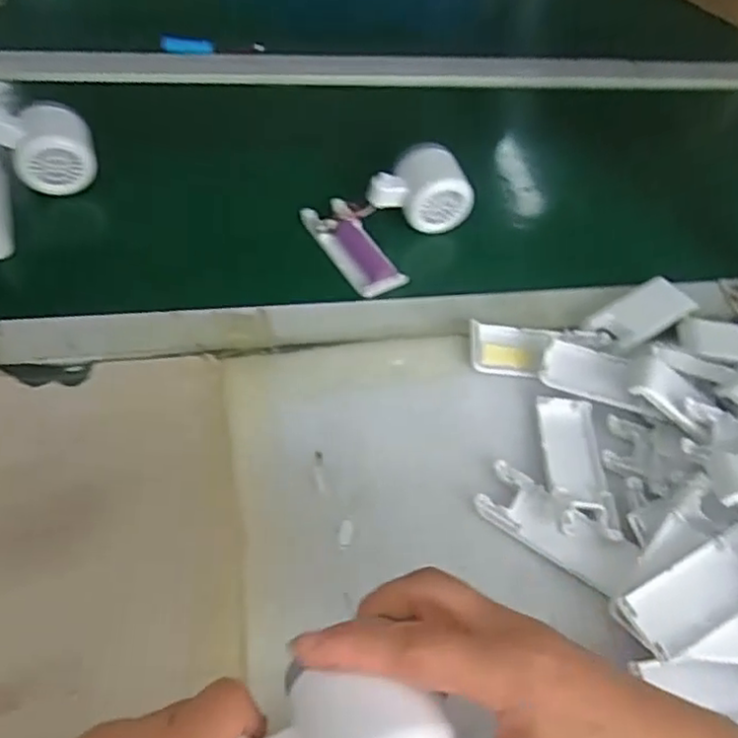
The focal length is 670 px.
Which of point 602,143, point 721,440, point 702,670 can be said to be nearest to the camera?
point 702,670

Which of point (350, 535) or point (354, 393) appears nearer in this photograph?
point (350, 535)

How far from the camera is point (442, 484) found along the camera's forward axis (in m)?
0.443

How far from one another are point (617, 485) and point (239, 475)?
24.5 cm

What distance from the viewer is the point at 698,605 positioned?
37.7cm

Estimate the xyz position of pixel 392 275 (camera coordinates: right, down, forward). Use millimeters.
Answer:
(18, -74, 533)

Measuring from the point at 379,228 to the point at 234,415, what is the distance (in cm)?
22.2

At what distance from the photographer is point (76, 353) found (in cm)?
47.4

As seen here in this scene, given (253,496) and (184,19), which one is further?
(184,19)

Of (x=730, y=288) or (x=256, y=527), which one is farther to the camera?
(x=730, y=288)

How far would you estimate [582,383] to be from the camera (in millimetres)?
470

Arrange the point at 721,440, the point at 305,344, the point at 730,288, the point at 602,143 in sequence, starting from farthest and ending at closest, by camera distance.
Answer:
1. the point at 602,143
2. the point at 730,288
3. the point at 305,344
4. the point at 721,440

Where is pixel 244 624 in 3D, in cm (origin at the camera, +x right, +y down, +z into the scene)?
(-7.0, 14.3, 37.8)

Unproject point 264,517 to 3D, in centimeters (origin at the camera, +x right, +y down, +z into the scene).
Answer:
(-6.4, 9.2, 41.6)

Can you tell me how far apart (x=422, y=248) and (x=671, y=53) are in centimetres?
64.9

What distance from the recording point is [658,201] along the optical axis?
102.8 centimetres

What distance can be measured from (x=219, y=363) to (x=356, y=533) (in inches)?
6.07

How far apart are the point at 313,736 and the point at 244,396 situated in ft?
0.813

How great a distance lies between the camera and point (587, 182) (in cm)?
103.3

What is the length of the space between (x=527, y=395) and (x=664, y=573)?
0.473 feet

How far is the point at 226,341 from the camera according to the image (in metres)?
0.485

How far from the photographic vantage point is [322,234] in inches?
21.99

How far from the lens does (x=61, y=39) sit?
37.26 inches
